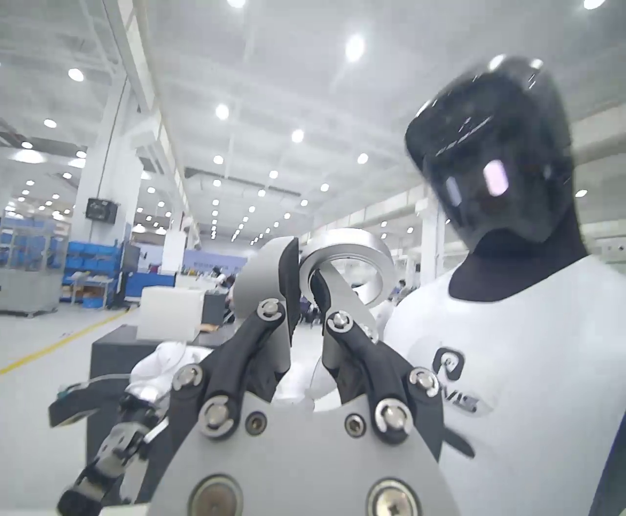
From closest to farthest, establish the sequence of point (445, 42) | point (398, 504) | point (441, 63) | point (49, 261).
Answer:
point (398, 504)
point (445, 42)
point (441, 63)
point (49, 261)

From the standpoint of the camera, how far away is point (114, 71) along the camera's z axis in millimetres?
4223

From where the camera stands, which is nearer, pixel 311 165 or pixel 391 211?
pixel 311 165

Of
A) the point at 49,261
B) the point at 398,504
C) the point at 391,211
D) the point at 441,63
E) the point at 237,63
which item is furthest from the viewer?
the point at 391,211

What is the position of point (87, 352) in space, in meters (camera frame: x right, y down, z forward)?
(-2.952, 1.232, 2.978)

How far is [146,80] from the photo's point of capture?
13.987 feet

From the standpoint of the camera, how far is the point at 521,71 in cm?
21.0

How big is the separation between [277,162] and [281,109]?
165.9 cm

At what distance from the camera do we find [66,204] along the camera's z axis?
219.52 inches

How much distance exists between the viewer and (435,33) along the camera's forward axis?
10.439 feet

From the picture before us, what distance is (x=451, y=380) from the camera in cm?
22.5

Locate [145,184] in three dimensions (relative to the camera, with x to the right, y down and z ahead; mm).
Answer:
(-4775, -2289, 6796)

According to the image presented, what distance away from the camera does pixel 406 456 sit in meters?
0.053

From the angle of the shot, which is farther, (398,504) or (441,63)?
(441,63)

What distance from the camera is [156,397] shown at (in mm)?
375

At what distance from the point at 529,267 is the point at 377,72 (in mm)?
4963

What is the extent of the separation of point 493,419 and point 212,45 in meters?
5.576

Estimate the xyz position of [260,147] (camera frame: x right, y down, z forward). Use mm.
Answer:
(-1142, -2930, 5963)

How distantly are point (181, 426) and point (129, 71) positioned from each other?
20.173 ft

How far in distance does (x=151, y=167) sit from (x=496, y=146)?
26.539 feet

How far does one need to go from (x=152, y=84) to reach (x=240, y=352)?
6576 millimetres

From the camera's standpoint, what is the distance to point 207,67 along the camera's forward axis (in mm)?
4174
